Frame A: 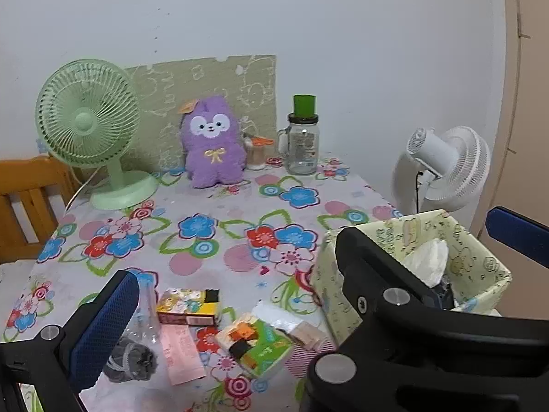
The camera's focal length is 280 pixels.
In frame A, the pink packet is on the left.
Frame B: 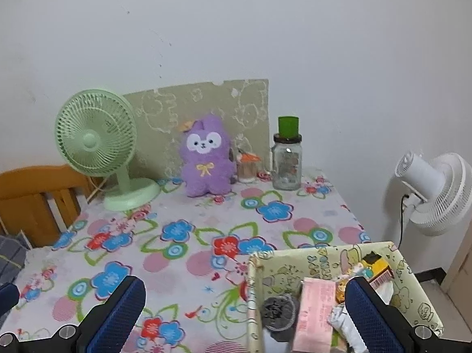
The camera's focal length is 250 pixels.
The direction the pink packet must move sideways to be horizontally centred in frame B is left.
